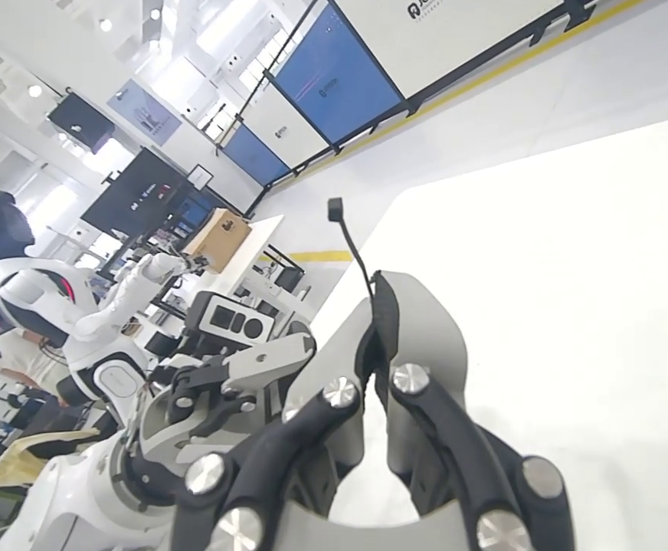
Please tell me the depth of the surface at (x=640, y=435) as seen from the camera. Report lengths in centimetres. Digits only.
19.5
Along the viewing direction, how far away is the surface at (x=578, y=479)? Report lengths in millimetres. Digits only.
206
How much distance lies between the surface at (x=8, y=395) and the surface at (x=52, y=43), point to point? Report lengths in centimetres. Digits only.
449.2
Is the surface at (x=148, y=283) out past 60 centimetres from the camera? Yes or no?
yes
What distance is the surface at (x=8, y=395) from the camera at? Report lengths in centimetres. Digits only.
523.5
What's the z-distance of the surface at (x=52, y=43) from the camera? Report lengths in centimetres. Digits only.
455.9
